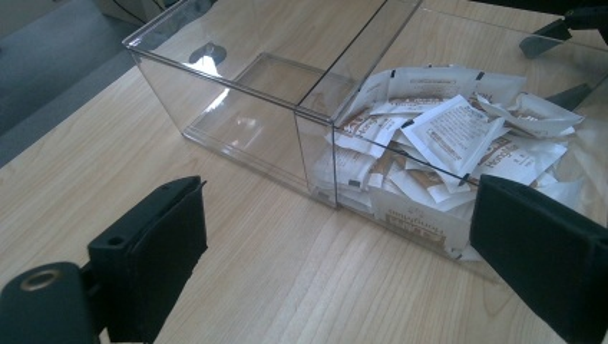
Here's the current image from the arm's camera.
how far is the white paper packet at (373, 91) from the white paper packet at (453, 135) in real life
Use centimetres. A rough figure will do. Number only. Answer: 8
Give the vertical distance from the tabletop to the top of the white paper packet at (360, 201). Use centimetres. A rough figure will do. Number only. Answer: 4
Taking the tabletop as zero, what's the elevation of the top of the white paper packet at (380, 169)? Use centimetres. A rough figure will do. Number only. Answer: 5
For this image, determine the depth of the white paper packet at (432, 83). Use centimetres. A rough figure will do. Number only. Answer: 25
